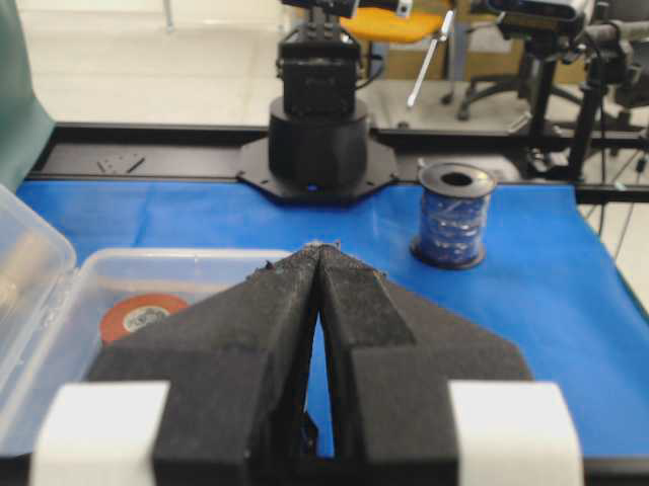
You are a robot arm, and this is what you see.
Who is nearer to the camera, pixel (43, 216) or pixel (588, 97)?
pixel (43, 216)

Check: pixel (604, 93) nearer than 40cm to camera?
no

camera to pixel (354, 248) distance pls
about 62.2cm

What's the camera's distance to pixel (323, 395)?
about 45.0cm

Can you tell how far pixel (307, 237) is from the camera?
about 63.8cm

